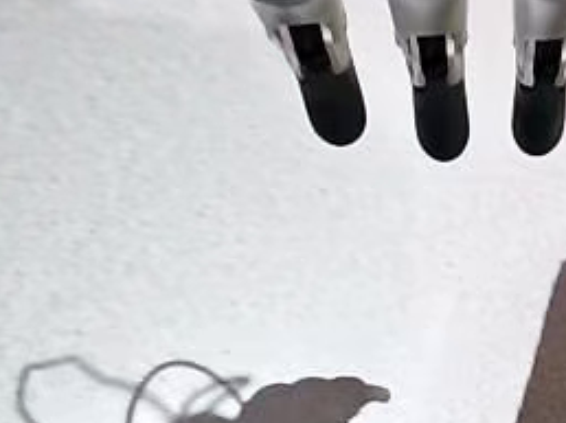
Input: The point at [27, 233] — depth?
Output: around 525 millimetres
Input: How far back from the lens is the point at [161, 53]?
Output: around 594 millimetres
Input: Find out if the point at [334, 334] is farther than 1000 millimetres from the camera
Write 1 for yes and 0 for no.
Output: 0
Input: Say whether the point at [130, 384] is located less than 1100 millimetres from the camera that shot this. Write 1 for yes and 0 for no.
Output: 1
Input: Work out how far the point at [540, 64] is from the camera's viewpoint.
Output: around 177 millimetres
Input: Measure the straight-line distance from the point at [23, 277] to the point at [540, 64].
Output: around 417 millimetres
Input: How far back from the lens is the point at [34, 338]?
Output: around 495 millimetres
